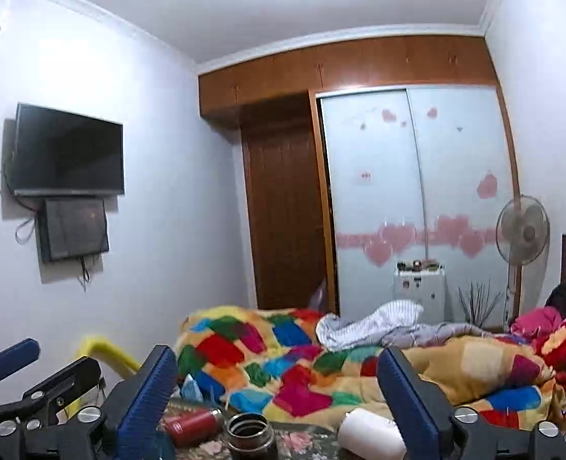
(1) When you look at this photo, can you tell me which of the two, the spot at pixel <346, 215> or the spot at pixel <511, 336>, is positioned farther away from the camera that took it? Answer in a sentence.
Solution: Between the spot at pixel <346, 215> and the spot at pixel <511, 336>, the one lying at greater depth is the spot at pixel <346, 215>.
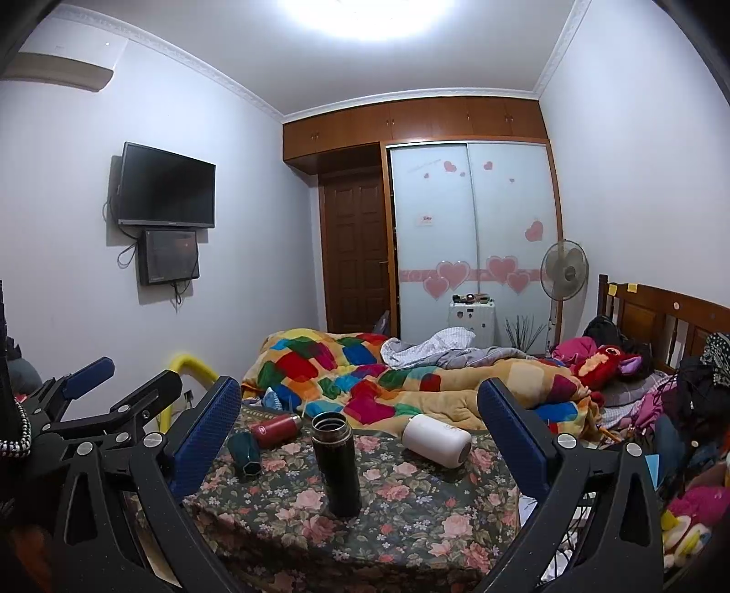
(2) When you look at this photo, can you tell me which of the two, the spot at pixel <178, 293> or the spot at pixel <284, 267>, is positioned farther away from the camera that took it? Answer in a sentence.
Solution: Between the spot at pixel <178, 293> and the spot at pixel <284, 267>, the one lying at greater depth is the spot at pixel <284, 267>.
